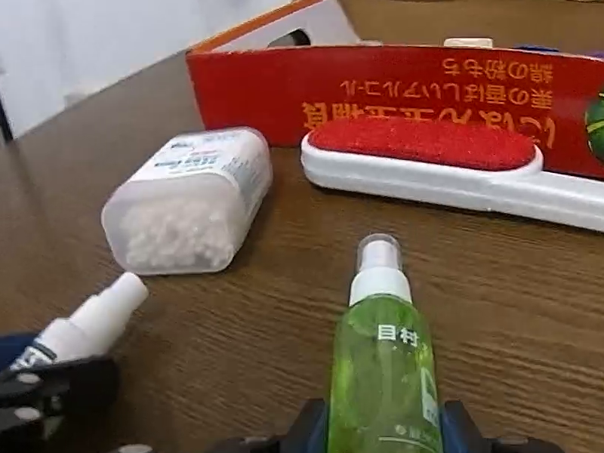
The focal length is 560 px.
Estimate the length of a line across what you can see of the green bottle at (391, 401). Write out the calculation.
Physical size ≈ 2.6 cm
Edge pixels: (330, 401), (437, 401)
Apparent size = 437 - 330 = 107 px
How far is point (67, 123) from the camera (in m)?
0.492
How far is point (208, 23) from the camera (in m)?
0.909
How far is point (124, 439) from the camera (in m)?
0.179
